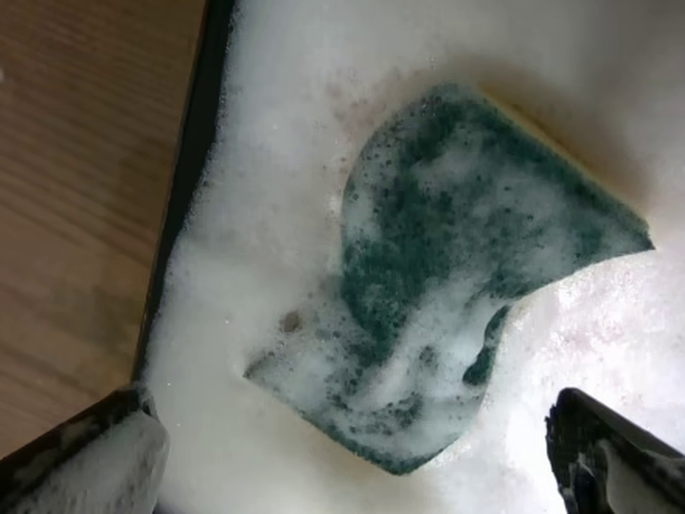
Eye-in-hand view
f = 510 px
Locate a sponge with one point. Write 'can't see it' for anything that's not in the picture.
472,266
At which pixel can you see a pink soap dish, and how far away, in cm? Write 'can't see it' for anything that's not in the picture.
can't see it
